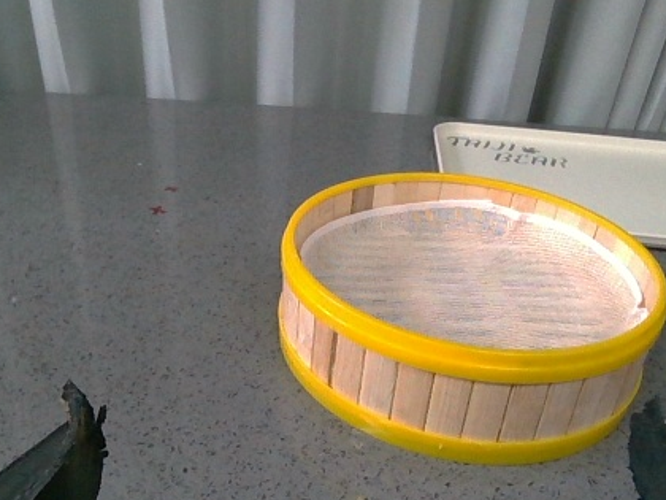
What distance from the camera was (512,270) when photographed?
0.427 metres

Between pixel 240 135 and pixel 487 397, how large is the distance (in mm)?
516

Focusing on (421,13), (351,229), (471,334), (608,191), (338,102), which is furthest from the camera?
(338,102)

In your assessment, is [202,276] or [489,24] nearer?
[202,276]

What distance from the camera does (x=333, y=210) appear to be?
0.434 meters

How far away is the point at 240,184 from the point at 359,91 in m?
0.306

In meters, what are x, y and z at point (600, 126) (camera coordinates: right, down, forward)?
(0.341, -0.157, 0.838)

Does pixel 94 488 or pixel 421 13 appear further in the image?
pixel 421 13

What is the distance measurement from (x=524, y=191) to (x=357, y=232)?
0.123 metres

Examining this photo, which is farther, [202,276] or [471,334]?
[202,276]

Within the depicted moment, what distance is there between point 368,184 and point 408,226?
0.137 ft

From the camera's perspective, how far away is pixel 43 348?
1.184 feet

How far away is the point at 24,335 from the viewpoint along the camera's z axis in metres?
0.369

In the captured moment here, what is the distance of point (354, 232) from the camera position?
17.41 inches

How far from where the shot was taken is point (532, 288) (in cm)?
41.1

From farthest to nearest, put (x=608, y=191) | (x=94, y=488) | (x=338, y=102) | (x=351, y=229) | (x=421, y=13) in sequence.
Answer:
1. (x=338, y=102)
2. (x=421, y=13)
3. (x=608, y=191)
4. (x=351, y=229)
5. (x=94, y=488)

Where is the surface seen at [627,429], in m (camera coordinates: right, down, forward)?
(0.158, 0.096, 0.338)

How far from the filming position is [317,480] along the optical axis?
289 mm

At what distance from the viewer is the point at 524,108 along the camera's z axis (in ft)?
2.739

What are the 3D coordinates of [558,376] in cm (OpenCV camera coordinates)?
(10.1, 5.7, 28.5)

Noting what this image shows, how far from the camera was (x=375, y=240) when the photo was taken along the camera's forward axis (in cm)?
44.3

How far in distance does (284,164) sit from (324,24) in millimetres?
234

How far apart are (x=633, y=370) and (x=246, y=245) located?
0.285 meters
